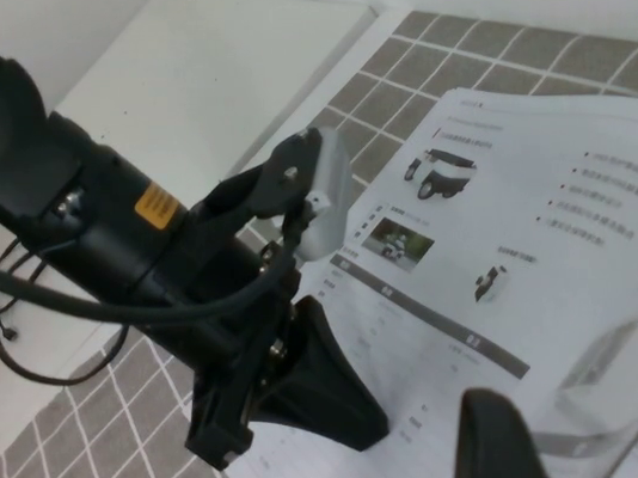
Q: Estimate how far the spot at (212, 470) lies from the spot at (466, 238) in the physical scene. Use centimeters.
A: 20.1 cm
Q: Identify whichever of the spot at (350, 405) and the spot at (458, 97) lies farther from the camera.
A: the spot at (458, 97)
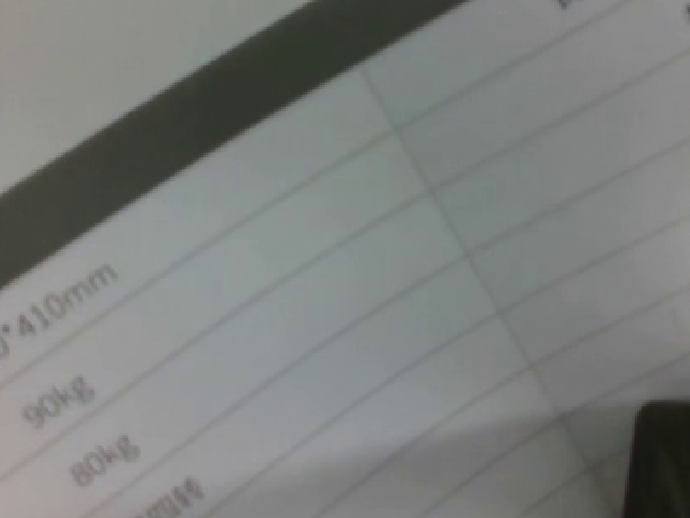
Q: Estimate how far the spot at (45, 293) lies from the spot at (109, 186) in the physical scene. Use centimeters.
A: 1.4 cm
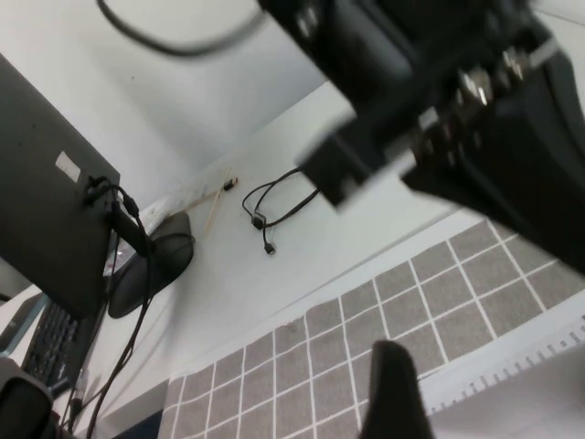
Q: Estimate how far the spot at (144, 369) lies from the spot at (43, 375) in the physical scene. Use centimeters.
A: 20.3 cm
